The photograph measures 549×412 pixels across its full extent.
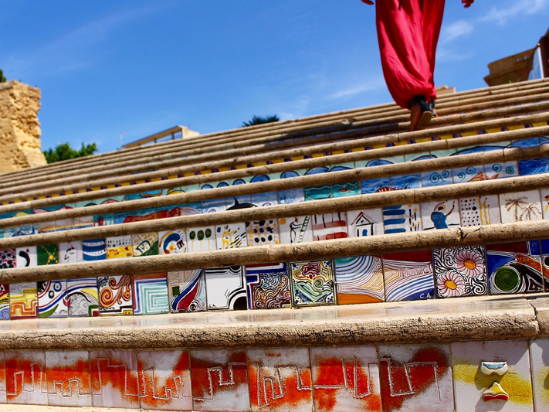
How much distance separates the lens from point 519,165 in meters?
3.80

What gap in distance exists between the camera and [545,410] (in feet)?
5.91

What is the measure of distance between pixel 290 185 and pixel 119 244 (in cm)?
164

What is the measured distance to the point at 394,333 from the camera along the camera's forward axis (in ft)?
6.37

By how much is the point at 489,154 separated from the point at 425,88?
182 centimetres

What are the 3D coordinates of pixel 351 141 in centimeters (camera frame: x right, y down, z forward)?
(96, -80, 549)

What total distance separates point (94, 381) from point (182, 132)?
20.0 meters

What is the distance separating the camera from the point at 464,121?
5.66 m

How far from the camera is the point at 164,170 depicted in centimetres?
606

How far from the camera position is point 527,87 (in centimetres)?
710

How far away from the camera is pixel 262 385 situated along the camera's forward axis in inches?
84.8

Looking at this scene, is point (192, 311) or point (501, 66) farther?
point (501, 66)

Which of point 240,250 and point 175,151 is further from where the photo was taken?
point 175,151

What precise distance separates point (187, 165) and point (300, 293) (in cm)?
397

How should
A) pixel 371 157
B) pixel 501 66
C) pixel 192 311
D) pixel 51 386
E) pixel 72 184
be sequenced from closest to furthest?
pixel 51 386 < pixel 192 311 < pixel 371 157 < pixel 72 184 < pixel 501 66

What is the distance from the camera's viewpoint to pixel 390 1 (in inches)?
222

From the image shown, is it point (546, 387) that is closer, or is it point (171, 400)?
point (546, 387)

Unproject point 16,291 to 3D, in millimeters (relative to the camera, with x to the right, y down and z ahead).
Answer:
(-2054, 677, 3557)

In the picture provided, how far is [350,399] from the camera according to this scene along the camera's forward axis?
203 centimetres

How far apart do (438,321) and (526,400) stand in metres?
0.47

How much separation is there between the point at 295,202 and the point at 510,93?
4653 mm

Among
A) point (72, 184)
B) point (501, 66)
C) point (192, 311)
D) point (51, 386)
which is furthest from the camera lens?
point (501, 66)

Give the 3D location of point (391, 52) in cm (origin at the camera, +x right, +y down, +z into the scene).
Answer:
(147, -192, 555)
